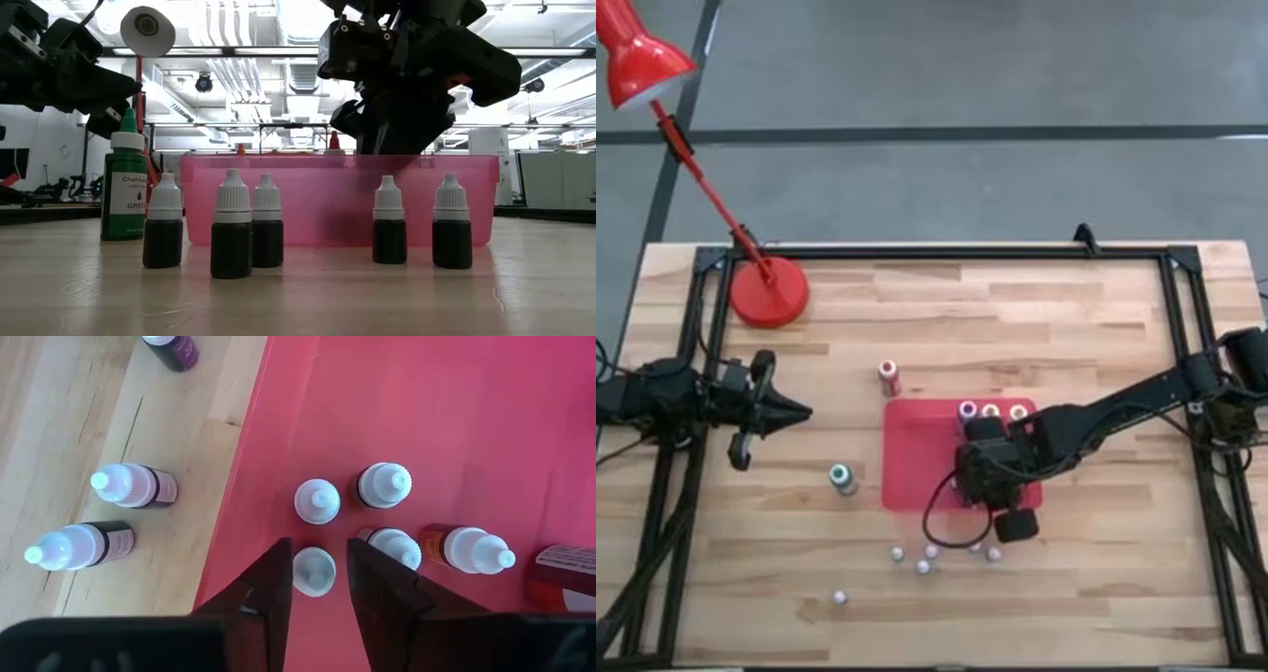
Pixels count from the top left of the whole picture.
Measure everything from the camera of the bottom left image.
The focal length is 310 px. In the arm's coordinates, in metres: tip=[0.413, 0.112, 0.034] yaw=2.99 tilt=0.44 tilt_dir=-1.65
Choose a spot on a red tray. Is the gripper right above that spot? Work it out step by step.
Red tray: at (521, 420)
Spot straight below the gripper: (325, 554)
Error right in the image: about 0.103 m
Error up in the image: about 0.065 m
Image right, in the arm's axes = (cos(yaw), sin(yaw)) = (cos(2.99), sin(2.99)) = (-0.989, 0.151)
Image up, in the arm's axes = (-sin(yaw), cos(yaw)) = (-0.151, -0.989)
Move = error right * image right + error up * image up = 0.103 * (-0.989, 0.151) + 0.065 * (-0.151, -0.989) = (-0.112, -0.049) m
Target = tip + move = (0.413, 0.112) + (-0.112, -0.049) = (0.301, 0.063) m
Distance to move = sqrt((-0.112)^2 + (-0.049)^2) = 0.122 m
Lined up (within 0.02 m)? 0.122 >= 0.02, so no
